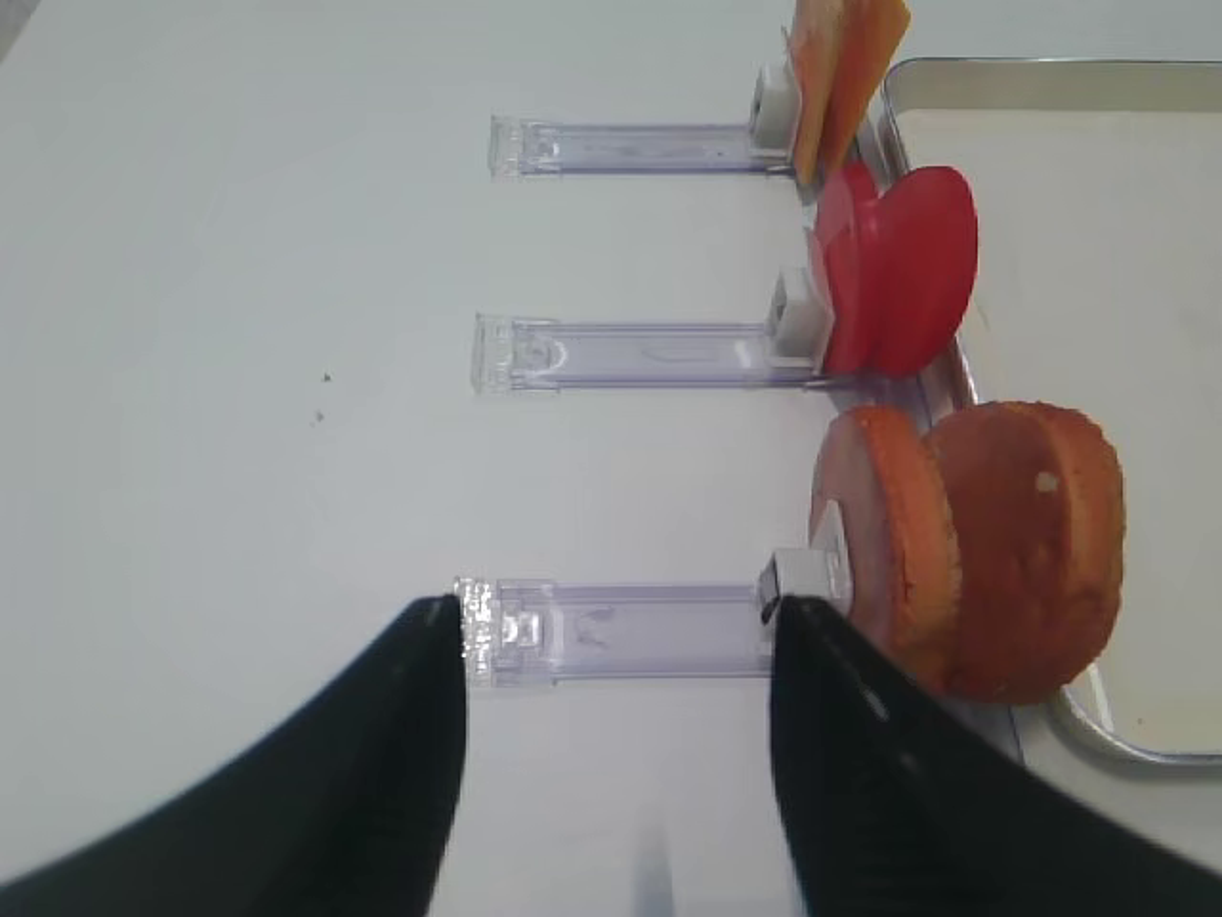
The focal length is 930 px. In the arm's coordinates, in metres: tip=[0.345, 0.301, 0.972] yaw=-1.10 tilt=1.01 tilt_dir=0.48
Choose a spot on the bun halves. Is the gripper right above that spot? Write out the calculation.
Bun halves: at (974, 545)
Going straight down, the gripper lands at: (626, 906)
Error right in the image ≈ 0.108 m
Error up in the image ≈ 0.089 m
Image right, in the arm's axes = (cos(yaw), sin(yaw)) = (cos(-1.10), sin(-1.10)) = (0.454, -0.891)
Image up, in the arm's axes = (-sin(yaw), cos(yaw)) = (0.891, 0.454)
Move = error right * image right + error up * image up = 0.108 * (0.454, -0.891) + 0.089 * (0.891, 0.454) = (0.128, -0.056) m
New position = tip + move = (0.345, 0.301) + (0.128, -0.056) = (0.473, 0.245) m
Length of the move = sqrt(0.128^2 + (-0.056)^2) = 0.140 m
Lined up (within 0.02 m)? 0.140 >= 0.02, so no
